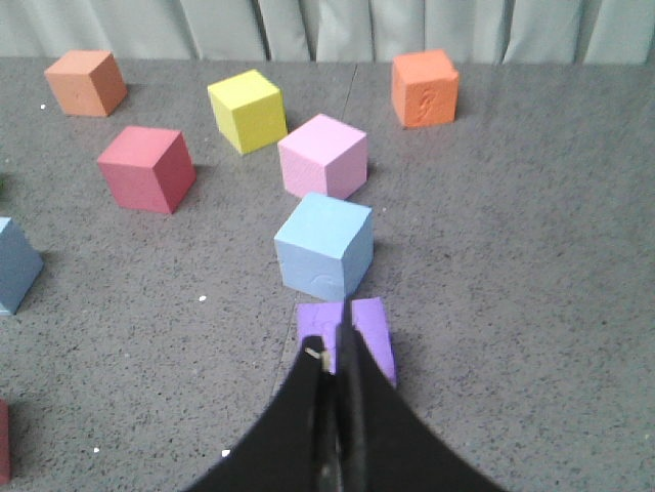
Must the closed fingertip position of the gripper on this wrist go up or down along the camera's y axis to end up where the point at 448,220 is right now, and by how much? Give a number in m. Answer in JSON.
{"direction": "up", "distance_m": 0.044}

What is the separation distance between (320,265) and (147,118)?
1.233ft

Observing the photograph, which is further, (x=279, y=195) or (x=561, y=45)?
(x=561, y=45)

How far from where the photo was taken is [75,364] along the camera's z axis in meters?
0.390

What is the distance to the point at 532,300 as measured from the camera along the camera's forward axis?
0.401 metres

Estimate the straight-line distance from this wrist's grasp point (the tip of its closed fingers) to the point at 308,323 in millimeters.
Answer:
216

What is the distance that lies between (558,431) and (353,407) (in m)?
0.304

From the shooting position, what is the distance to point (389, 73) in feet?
2.222

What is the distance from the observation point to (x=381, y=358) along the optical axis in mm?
310

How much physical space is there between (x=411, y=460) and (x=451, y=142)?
52.2 cm

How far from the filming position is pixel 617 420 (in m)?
0.330

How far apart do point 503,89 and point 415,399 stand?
431 millimetres

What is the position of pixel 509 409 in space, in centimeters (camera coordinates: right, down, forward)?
(12.4, 11.8, 34.1)

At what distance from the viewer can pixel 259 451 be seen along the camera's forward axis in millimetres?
71

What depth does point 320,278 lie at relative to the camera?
397mm

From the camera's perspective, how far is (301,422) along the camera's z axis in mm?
78

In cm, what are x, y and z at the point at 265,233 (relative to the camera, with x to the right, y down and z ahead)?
(-5.6, -0.1, 47.8)

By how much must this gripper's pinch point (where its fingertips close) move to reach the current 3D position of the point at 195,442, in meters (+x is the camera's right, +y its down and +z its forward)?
(-0.089, 0.108, 0.225)

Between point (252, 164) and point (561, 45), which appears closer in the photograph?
point (252, 164)

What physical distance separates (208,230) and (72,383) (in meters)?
0.175

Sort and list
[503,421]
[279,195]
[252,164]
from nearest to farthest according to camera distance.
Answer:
[503,421], [279,195], [252,164]

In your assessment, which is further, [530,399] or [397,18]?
[397,18]

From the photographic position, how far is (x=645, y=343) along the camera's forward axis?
36.8 centimetres

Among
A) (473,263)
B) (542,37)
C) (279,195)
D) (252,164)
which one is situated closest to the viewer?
(473,263)

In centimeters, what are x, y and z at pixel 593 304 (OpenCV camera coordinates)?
(20.8, 5.5, 39.4)

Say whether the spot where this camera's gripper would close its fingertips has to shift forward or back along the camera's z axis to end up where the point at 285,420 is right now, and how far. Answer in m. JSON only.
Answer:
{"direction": "back", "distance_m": 0.038}

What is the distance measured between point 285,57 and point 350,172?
31.6 centimetres
